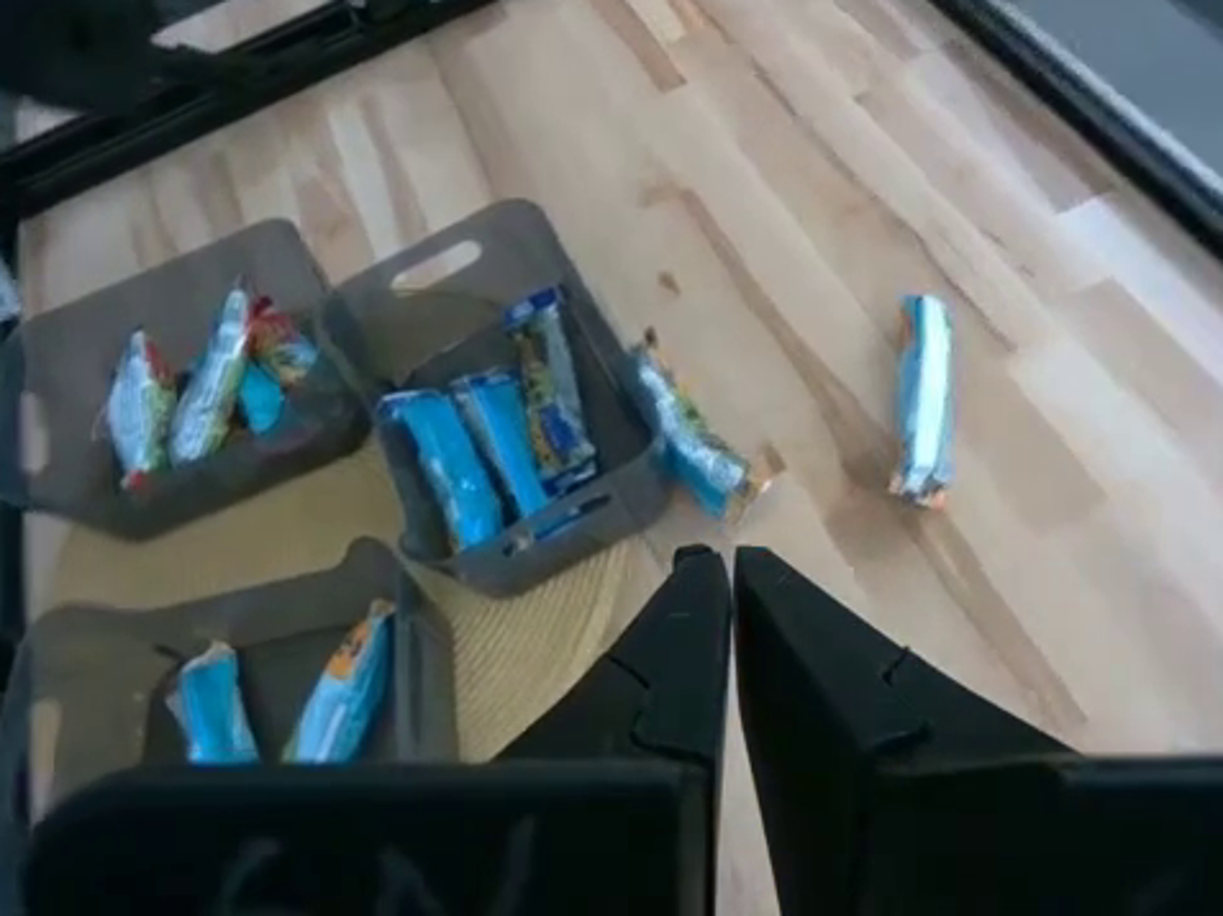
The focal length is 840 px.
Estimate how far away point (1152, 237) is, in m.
0.484
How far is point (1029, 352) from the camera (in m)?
0.465
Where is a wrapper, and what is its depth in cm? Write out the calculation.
Location: (352, 683)
Opposite edges: (324, 674), (381, 703)
Size in the image = sqrt((381 - 324)**2 + (703 - 674)**2) = 64 px
Actual size ~ 3.1 cm
Depth = focal length * actual size / size in the image = 840 * 3.1 / 64 = 40.7 cm
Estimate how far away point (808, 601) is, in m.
0.087
